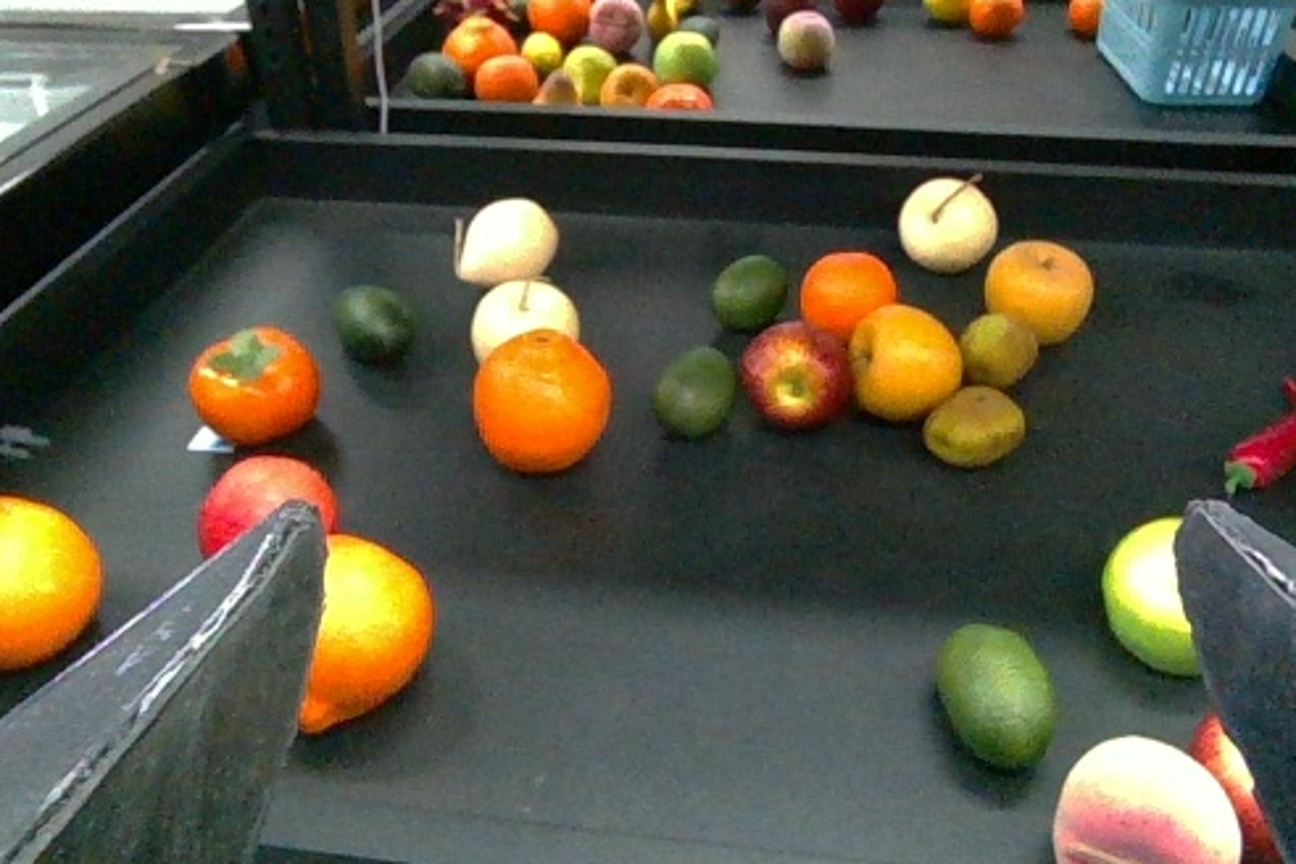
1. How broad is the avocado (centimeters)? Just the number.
5.7
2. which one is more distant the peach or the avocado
avocado
